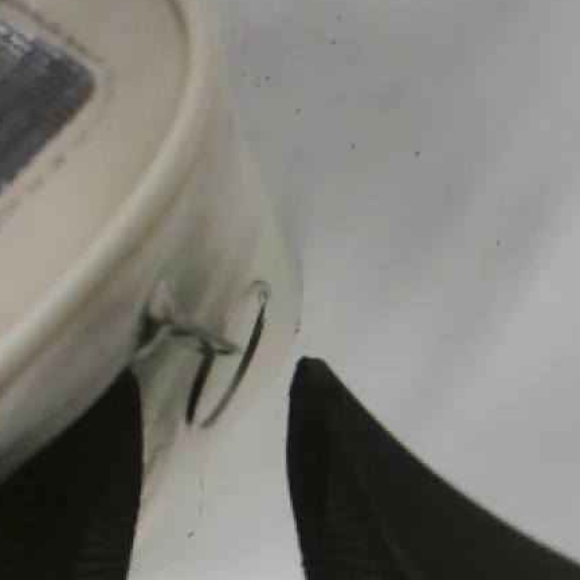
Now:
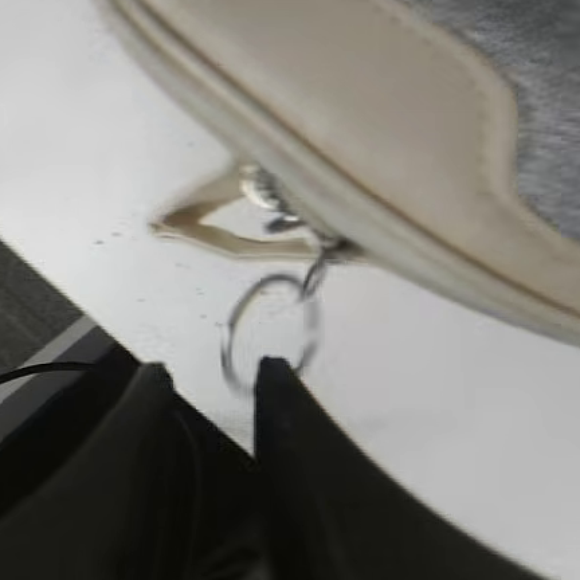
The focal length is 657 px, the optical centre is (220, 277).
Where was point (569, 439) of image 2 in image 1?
out of view
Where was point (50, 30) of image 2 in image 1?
out of view
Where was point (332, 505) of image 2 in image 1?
on the gripper
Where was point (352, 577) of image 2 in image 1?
on the gripper
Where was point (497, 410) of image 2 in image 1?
out of view
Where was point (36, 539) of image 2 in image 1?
on the gripper
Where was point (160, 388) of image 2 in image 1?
on the gripper
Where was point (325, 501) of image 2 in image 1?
on the gripper
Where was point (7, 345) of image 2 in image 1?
out of view
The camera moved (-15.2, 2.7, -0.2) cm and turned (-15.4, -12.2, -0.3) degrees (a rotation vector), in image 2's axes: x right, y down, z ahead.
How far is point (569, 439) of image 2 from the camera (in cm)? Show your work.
Match in image 1: out of view, so can't triangulate
Depth ≈ 21.1 cm
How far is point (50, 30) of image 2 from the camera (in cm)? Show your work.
Match in image 1: out of view, so can't triangulate
Depth ≈ 28.2 cm
